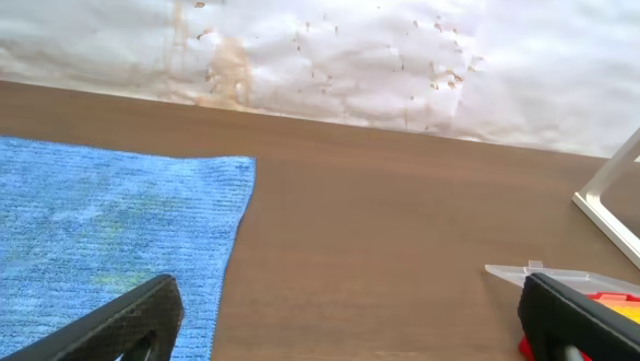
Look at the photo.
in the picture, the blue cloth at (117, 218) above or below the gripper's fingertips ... Above
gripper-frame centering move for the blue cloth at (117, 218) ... Left 0.230 m, down 0.123 m
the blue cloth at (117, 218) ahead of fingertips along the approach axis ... 0.196 m
